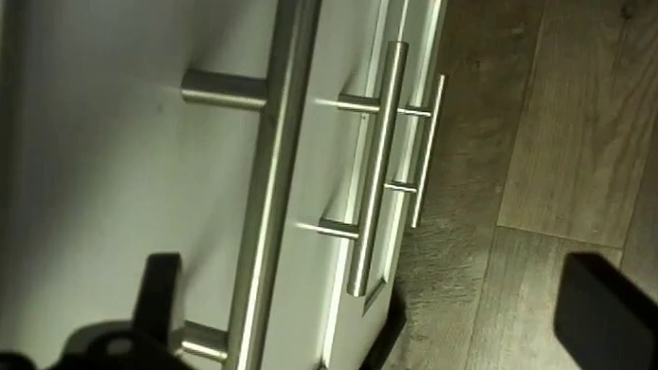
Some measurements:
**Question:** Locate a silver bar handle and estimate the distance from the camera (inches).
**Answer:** column 275, row 169, 7.6 inches

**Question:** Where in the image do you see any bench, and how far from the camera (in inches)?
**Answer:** No bench in view, so I can't say.

